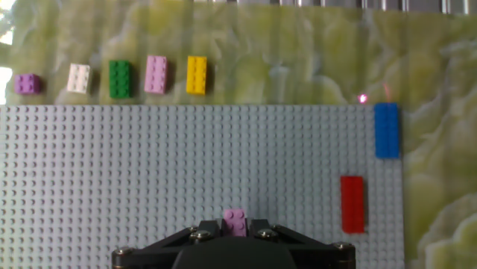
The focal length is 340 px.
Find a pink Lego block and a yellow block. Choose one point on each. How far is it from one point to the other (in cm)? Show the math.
Pink Lego block: pixel (156, 70), depth: about 29.3 cm
Yellow block: pixel (196, 62), depth: about 29.5 cm
Gap across the image: about 3.5 cm
Depth gap = 29.5 - 29.3 = 0.2 cm
Straight-line distance = sqrt(gap across the image^2 + depth gap^2) = sqrt(3.5^2 + 0.2^2) = 3.5 cm
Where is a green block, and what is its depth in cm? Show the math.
Position in the image: (120, 81)
Edges: (119, 60), (119, 98)
Size in pixels = 98 - 60 = 38 px
Real size: about 3.2 cm
Depth = focal length * real size / size in pixels = 340 * 3.2 / 38 = 28.6 cm
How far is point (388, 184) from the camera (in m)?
0.301
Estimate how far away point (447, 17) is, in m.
0.316
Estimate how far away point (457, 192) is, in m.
0.304
